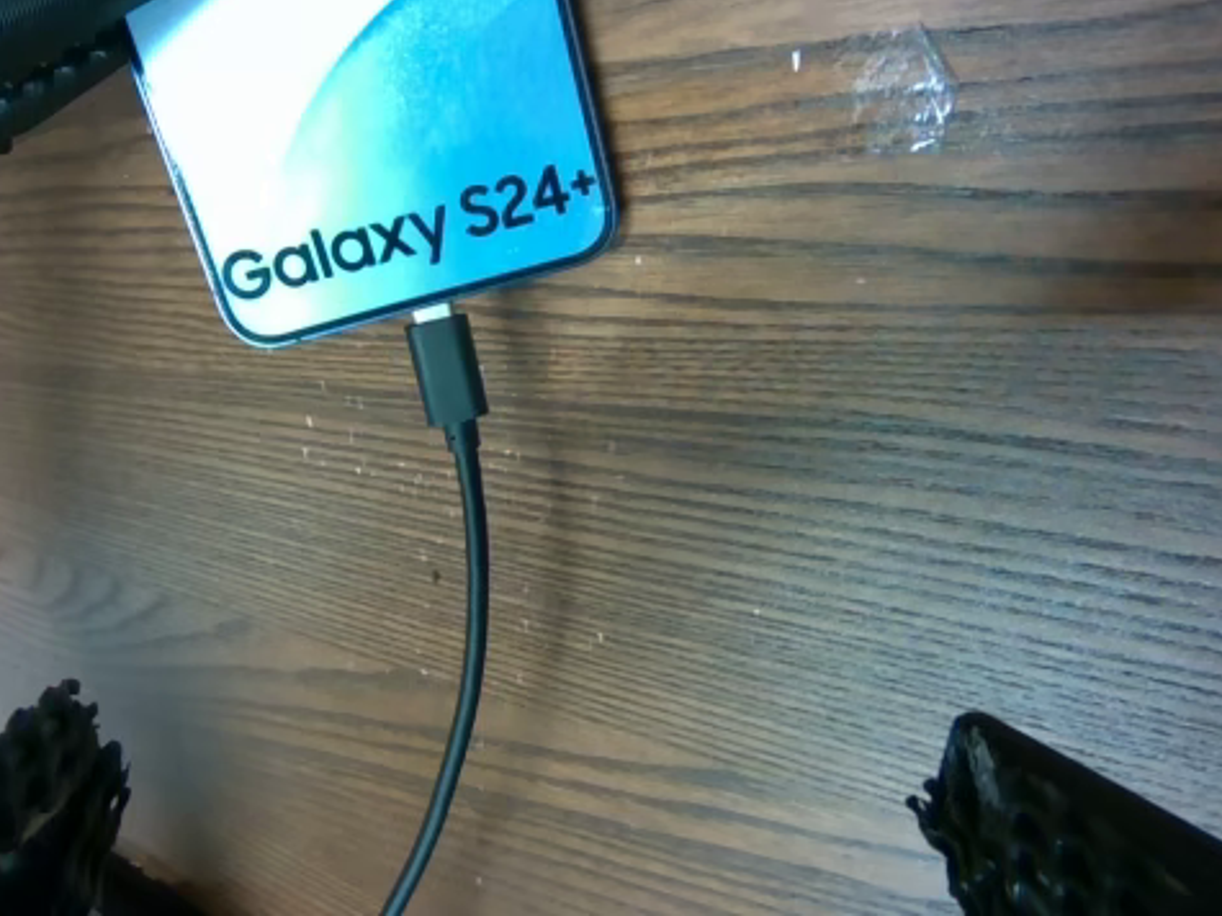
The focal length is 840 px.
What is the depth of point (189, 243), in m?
0.230
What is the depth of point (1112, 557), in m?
0.135
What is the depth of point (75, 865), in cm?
8.5
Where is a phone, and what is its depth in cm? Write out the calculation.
Pixel: (374, 117)
Endpoints: (173, 180), (586, 83)
Size in the image = √((586 − 173)² + (180 − 83)²) = 424 px
True size ≈ 7.6 cm
Depth = focal length × true size / size in the image = 840 × 7.6 / 424 = 15.1 cm
